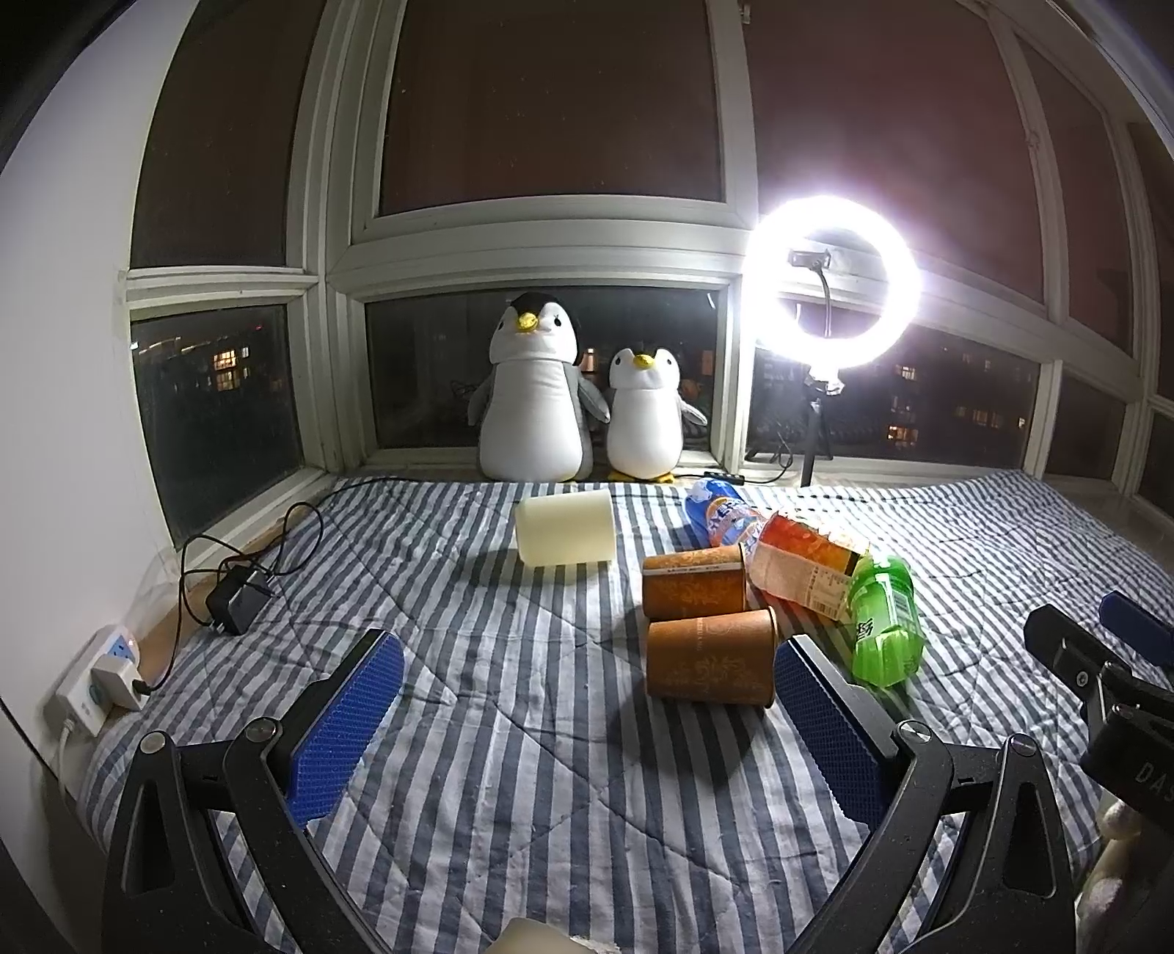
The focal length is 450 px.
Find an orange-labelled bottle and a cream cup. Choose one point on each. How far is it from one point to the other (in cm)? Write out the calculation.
Orange-labelled bottle: at (805, 559), depth ~ 36.9 cm
Cream cup: at (563, 526), depth ~ 45.5 cm
Offset across the image ~ 22.0 cm
Depth offset = 45.5 - 36.9 = 8.6 cm
Straight-line distance = sqrt(offset across the image**2 + depth offset**2) = sqrt(22.0**2 + 8.6**2) = 23.6 cm
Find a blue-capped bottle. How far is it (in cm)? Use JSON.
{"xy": [716, 508], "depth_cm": 48.1}
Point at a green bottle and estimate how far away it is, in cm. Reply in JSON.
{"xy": [883, 620], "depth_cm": 28.6}
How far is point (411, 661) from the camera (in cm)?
33.2
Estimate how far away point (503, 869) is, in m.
0.18
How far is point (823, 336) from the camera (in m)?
0.61
